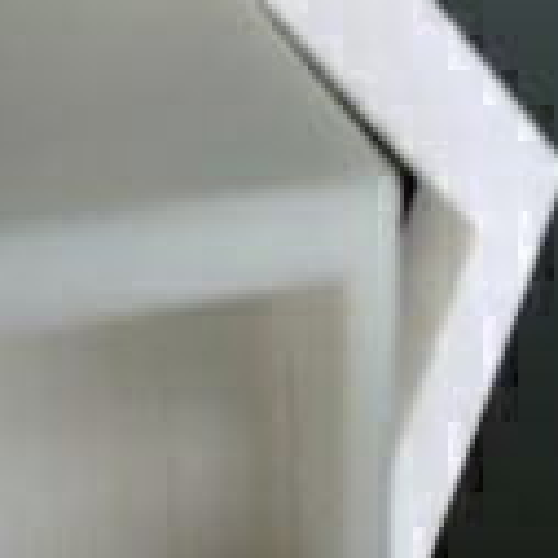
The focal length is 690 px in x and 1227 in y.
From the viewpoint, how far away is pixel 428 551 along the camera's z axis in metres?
0.19

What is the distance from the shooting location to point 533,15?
20.4 centimetres

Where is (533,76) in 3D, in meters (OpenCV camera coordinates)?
(0.076, -0.034, 0.208)

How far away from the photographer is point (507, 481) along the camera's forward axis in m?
0.23

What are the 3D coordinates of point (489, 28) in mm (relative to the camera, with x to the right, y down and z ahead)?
(60, -40, 200)

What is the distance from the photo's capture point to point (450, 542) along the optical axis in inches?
9.10

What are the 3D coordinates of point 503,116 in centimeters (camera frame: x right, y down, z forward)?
(5.5, -2.3, 17.2)

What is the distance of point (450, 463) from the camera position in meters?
0.19

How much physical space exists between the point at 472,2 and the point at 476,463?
85 mm

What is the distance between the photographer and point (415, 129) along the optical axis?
0.17 meters

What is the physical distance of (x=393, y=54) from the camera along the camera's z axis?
0.16 metres

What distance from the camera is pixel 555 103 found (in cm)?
21.2

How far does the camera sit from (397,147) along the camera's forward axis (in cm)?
16.6
